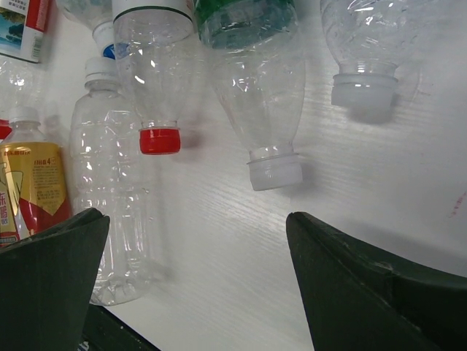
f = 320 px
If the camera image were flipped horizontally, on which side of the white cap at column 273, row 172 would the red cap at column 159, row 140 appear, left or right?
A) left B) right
B

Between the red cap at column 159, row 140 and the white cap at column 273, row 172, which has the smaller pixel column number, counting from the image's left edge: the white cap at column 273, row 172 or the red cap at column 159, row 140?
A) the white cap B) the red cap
B

